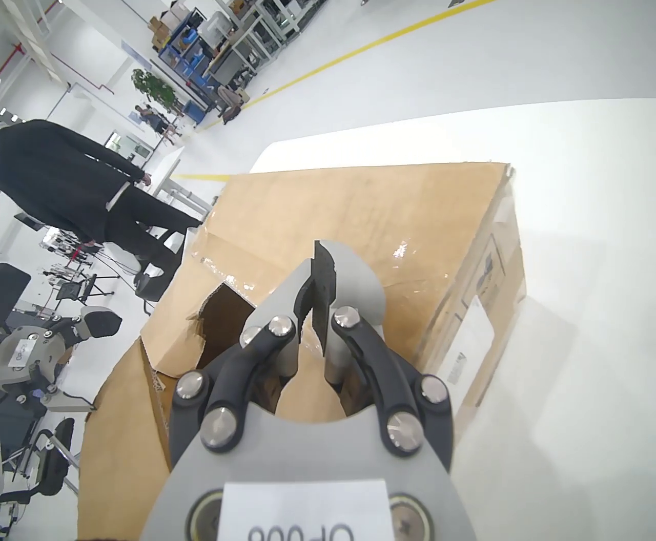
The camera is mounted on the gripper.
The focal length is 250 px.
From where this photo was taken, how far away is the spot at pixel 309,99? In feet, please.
about 7.3 feet

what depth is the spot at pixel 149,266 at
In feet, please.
about 6.5 feet

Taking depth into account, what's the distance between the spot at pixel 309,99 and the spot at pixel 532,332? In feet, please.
about 8.4 feet

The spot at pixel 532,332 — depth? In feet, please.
about 0.6 feet

